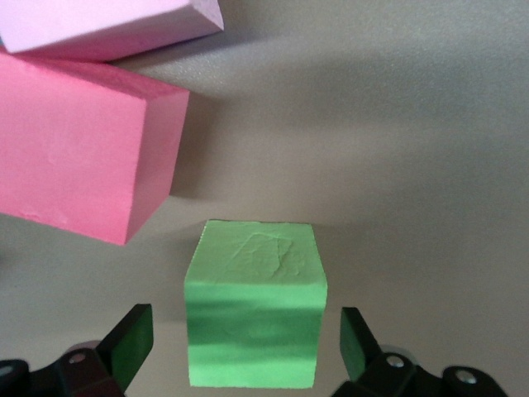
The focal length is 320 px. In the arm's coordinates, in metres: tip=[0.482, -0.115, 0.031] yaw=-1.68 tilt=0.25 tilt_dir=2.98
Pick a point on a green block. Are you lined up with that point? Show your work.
Green block: at (254, 306)
Spot straight below the gripper: (247, 323)
Error right in the image: about 0.006 m
Error up in the image: about 0.028 m
Image right, in the arm's axes = (cos(yaw), sin(yaw)) = (cos(-1.68), sin(-1.68)) = (-0.109, -0.994)
Image up, in the arm's axes = (-sin(yaw), cos(yaw)) = (0.994, -0.109)
Move = error right * image right + error up * image up = 0.006 * (-0.109, -0.994) + 0.028 * (0.994, -0.109) = (0.027, -0.009) m
New position = tip + move = (0.482, -0.115) + (0.027, -0.009) = (0.509, -0.124) m
Length of the move = sqrt(0.027^2 + (-0.009)^2) = 0.028 m
Lined up (within 0.02 m)? 0.028 >= 0.02, so no
